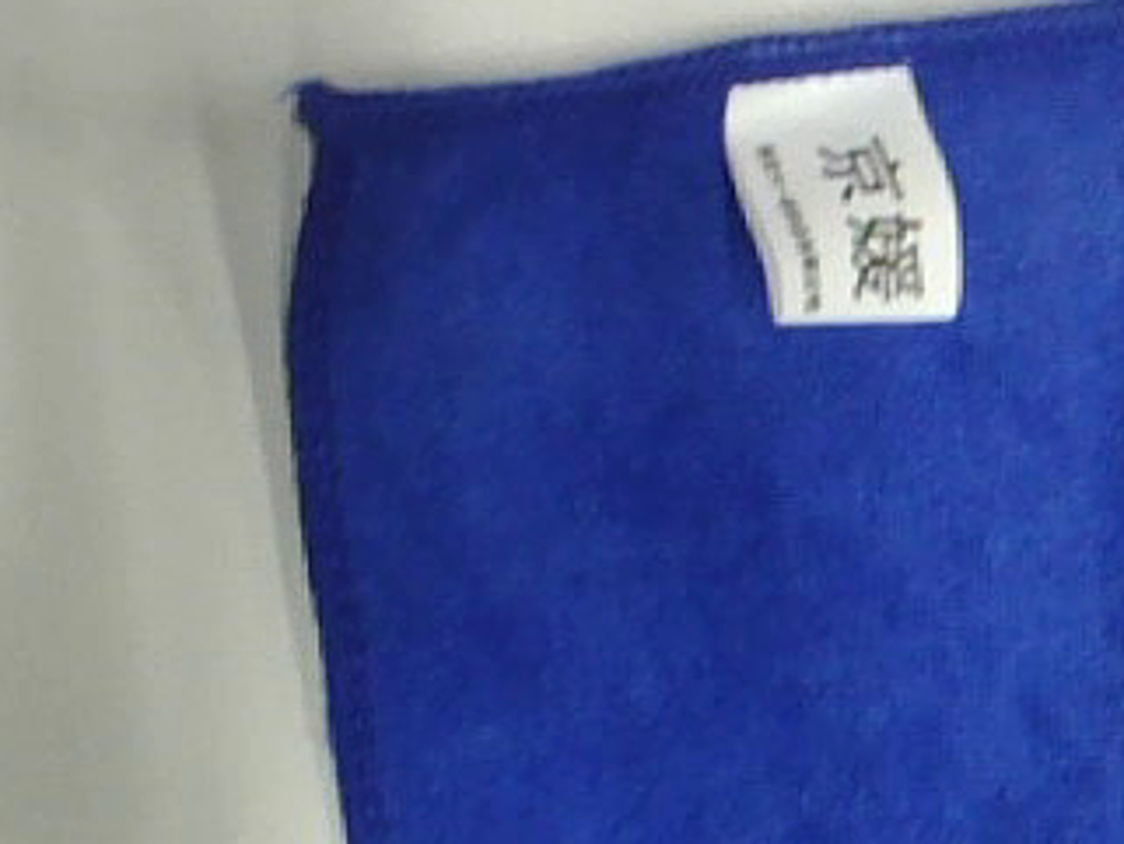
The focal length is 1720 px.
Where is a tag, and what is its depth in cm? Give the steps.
Location: (842, 197)
Opposite edges: (745, 216), (953, 188)
Size in pixels = √((953 - 745)² + (216 - 188)²) = 210 px
Real size ≈ 2.7 cm
Depth = focal length · real size / size in pixels = 1720 · 2.7 / 210 = 22.1 cm
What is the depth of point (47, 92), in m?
0.203
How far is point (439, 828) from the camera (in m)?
0.221
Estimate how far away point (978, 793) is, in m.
0.242
